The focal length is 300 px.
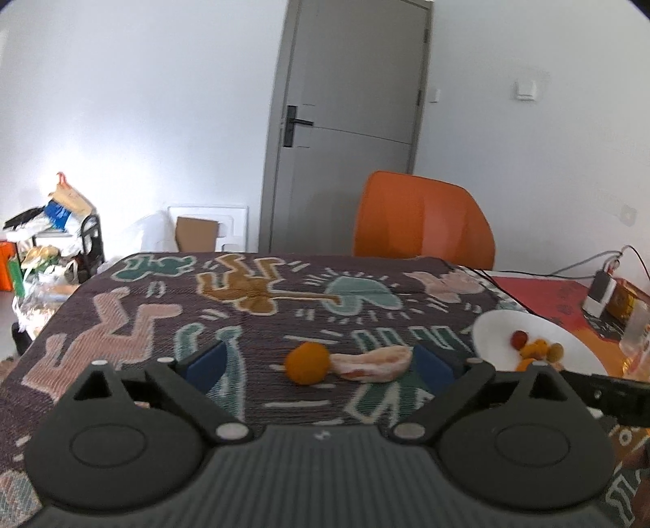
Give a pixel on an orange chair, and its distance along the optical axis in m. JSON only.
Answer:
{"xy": [423, 215], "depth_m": 0.844}

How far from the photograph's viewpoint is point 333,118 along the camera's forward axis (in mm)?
1515

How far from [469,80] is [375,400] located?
5.036ft

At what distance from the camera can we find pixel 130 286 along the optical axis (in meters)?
0.346

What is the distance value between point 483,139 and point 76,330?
1474mm

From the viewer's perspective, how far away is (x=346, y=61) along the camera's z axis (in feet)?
4.531

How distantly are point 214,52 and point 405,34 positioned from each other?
1.117 meters

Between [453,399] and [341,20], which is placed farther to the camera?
[341,20]

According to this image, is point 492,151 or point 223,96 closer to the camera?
point 492,151

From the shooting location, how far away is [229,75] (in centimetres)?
129.6

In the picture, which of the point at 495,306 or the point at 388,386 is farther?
the point at 495,306

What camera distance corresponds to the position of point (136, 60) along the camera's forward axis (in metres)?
1.113

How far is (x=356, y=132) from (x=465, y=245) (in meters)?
1.050

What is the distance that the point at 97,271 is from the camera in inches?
54.95

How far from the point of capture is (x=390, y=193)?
2.574ft

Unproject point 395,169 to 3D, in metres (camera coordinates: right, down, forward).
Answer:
(0.444, -0.617, 1.716)

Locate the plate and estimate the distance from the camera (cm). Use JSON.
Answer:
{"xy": [496, 337], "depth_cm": 32.2}

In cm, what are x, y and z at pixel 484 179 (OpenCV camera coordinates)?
(71.3, -40.2, 113.7)

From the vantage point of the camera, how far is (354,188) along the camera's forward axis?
1.712 metres
